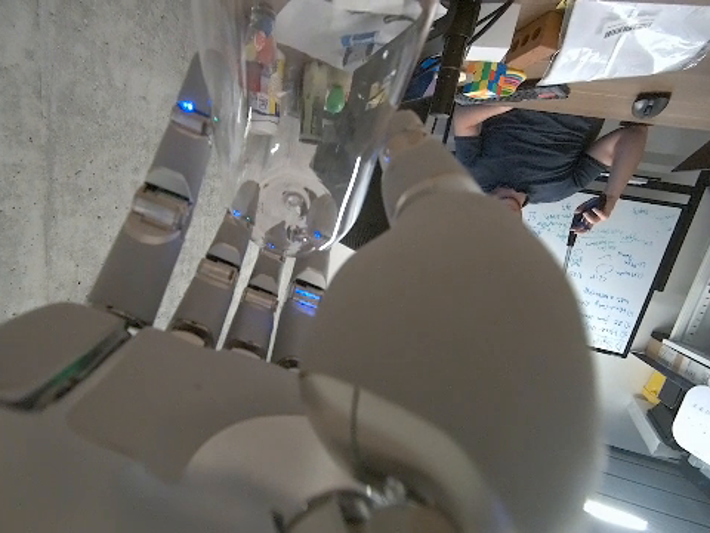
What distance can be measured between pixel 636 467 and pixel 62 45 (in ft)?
10.465

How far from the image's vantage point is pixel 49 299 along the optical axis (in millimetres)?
441

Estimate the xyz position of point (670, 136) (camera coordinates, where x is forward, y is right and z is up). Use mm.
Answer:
(2063, 1653, 635)

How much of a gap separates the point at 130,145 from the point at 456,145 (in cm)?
141.7

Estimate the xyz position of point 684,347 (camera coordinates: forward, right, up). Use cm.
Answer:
(203.7, 171.3, -40.1)

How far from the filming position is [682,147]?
206.2 cm

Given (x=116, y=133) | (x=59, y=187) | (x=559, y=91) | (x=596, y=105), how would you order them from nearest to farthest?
(x=59, y=187) → (x=116, y=133) → (x=559, y=91) → (x=596, y=105)

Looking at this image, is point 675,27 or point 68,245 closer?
point 68,245

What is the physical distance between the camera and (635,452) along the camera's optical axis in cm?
240.8

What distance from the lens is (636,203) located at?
1931 mm

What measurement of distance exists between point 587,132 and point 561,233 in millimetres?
640

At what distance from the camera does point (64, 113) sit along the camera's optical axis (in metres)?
0.417

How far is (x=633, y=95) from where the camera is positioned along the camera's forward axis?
98.8 cm

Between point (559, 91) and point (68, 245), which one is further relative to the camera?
point (559, 91)

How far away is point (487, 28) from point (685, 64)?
1.231 feet

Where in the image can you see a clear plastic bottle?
(314,132)

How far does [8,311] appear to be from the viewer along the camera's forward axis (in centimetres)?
38.0

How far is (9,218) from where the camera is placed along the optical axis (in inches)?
14.31
